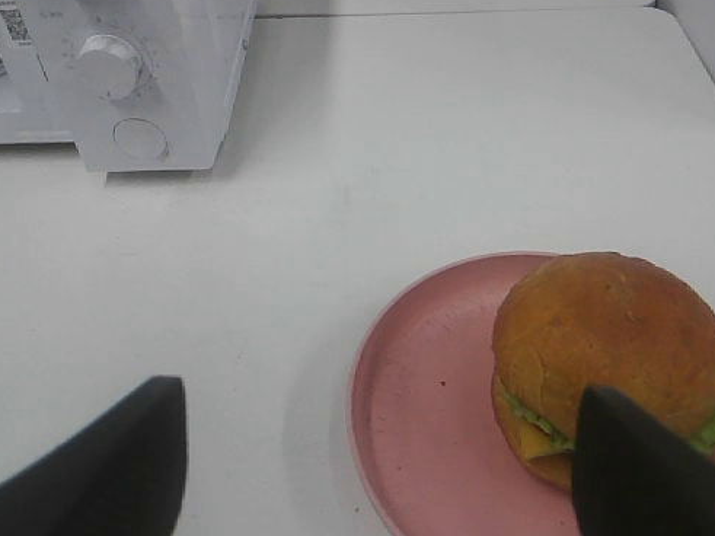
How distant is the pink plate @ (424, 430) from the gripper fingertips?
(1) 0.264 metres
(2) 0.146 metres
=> (1)
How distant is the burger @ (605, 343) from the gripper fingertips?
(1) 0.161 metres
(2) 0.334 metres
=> (1)
